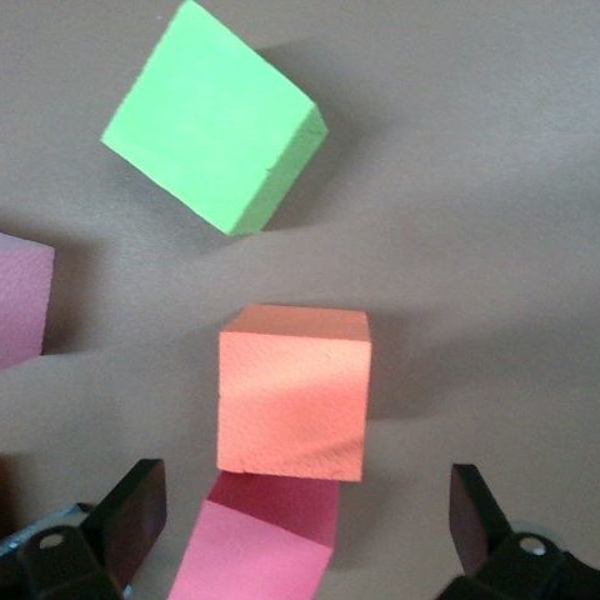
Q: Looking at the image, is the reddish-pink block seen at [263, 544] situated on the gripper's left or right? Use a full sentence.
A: Relative to the gripper, the reddish-pink block seen at [263, 544] is on the left.
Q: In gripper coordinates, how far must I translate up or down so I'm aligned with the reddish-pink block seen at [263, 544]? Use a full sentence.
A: The up/down offset of the reddish-pink block seen at [263, 544] from the tool axis, in gripper coordinates, is 4.4 cm down.
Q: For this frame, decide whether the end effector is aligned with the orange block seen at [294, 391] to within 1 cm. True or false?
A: False
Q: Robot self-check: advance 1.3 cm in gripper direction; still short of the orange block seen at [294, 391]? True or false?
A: True
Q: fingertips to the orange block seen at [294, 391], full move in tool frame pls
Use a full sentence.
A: Measured from the fingertips in the gripper frame, the orange block seen at [294, 391] lies 0.7 cm left, 2.5 cm up and 3.1 cm forward.
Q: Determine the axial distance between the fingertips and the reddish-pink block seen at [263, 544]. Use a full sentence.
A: Moving straight along its axis, the tool tip reaches the level of the reddish-pink block seen at [263, 544] after 4.0 cm.
